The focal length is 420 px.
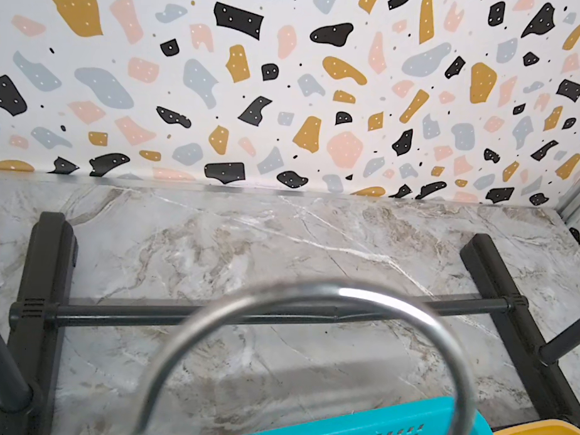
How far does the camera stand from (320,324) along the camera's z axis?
490 millimetres

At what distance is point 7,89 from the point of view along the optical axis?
1.567 ft

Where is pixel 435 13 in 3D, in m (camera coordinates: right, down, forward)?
(0.168, -0.212, 0.497)

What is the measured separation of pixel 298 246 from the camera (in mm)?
569

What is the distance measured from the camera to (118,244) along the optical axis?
504mm

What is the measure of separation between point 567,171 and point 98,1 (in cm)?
73.4

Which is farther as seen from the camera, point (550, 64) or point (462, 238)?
point (462, 238)

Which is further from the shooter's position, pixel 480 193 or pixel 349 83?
pixel 480 193

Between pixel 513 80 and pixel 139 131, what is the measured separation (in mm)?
489

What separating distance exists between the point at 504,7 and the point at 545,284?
0.385 meters

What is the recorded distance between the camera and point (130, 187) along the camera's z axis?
0.566 metres

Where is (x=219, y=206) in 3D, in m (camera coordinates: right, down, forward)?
(-0.092, -0.010, 0.585)

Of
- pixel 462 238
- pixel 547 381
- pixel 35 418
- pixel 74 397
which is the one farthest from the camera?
pixel 462 238

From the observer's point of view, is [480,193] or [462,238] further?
[480,193]

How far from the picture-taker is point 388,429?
314 millimetres

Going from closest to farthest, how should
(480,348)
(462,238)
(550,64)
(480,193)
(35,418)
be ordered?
1. (35,418)
2. (480,348)
3. (550,64)
4. (462,238)
5. (480,193)

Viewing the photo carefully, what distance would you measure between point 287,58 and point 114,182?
0.261 meters

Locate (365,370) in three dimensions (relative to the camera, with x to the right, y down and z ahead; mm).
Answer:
(88, 165, 461)

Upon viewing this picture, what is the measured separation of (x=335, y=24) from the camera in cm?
48.8

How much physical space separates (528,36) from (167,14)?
42.7 centimetres

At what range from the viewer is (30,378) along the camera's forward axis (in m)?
0.347

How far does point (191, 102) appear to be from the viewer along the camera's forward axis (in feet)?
1.721

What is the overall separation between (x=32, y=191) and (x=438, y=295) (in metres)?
0.522
